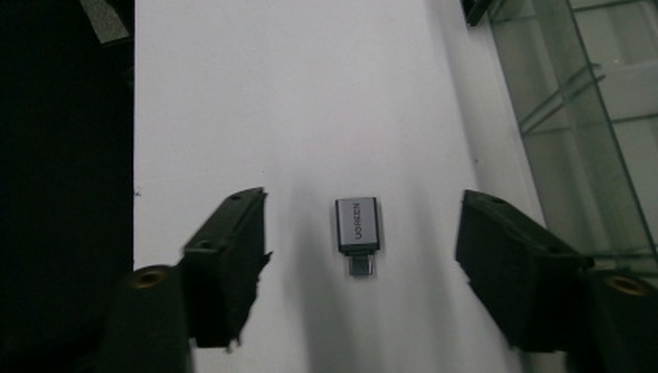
[request] How wide does the small grey metal adapter measure, in cm? Just the number.
[reply] 1.3
[request] Give an estimate of the overall length of the small grey metal adapter. Measure in cm. Just the number.
[reply] 2.6
